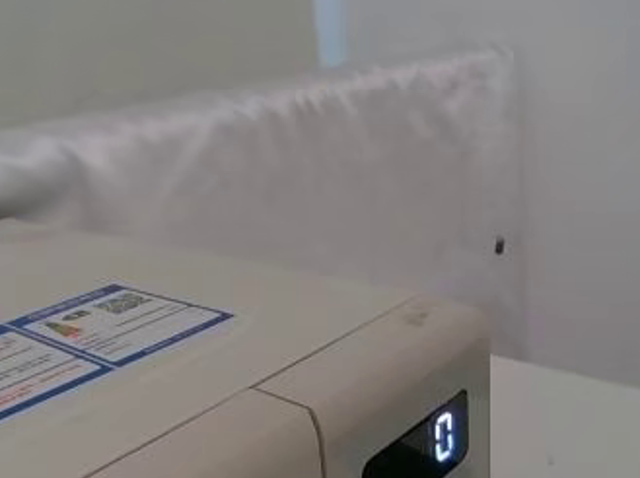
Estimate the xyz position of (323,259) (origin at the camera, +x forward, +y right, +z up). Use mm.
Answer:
(641, 2, -17)

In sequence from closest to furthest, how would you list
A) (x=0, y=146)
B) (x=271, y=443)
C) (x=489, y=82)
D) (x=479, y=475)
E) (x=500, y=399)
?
(x=271, y=443)
(x=479, y=475)
(x=0, y=146)
(x=500, y=399)
(x=489, y=82)

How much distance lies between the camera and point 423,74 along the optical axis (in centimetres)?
73.0

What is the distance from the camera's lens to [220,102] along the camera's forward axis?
1.822 feet

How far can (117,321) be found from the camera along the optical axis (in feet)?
0.78

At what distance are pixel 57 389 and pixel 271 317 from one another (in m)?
0.07

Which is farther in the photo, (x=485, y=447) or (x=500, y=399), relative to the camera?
(x=500, y=399)

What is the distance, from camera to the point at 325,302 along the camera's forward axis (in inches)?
9.51

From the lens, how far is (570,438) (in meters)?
0.63

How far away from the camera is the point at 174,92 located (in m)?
0.71

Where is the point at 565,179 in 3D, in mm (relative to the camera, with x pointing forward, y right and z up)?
(850, 256, 61)

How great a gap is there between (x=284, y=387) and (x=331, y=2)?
771 mm

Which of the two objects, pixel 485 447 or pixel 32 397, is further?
pixel 485 447

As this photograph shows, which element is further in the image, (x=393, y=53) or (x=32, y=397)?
(x=393, y=53)

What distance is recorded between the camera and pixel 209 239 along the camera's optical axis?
1.768ft

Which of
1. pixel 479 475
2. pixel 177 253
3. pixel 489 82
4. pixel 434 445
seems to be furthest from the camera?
pixel 489 82

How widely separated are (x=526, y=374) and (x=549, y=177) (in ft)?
0.74

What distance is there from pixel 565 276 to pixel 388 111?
0.32 meters

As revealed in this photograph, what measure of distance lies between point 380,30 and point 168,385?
766mm

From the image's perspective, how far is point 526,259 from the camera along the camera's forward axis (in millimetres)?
891

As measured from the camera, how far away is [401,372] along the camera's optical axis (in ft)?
0.66

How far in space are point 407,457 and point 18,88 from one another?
0.48 metres

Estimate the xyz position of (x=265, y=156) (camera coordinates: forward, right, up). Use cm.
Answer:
(57.8, -4.1, 6.1)
